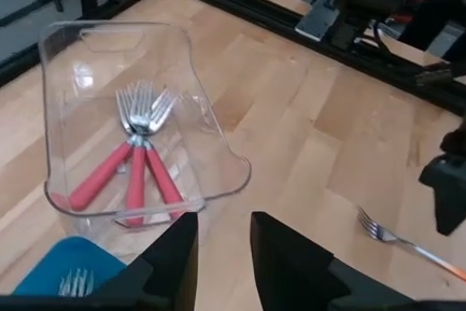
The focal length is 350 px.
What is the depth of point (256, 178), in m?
0.43
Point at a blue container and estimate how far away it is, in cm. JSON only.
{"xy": [75, 252], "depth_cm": 28.6}
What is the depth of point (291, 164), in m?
0.46
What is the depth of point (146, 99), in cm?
46.8
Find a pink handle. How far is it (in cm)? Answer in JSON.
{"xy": [85, 193], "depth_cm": 37.0}
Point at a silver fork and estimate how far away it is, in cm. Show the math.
Position in the image: (75, 286)
Edges: (60, 282), (93, 282)
Apparent size = 93 - 60 = 33 px
Real size: about 2.7 cm
Distance from the camera = focal length * real size / apparent size = 350 * 2.7 / 33 = 28.6 cm
